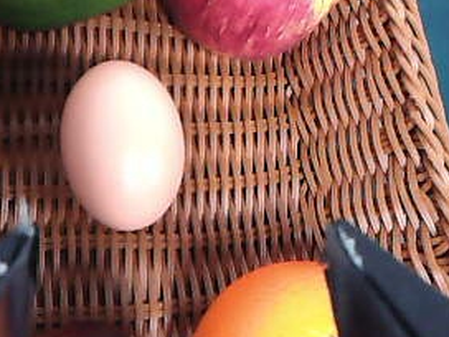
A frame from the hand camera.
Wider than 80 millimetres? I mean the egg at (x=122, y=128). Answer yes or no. no
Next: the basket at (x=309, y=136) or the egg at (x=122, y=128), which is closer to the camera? the egg
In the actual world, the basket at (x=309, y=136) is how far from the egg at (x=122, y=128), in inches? 3.7 inches
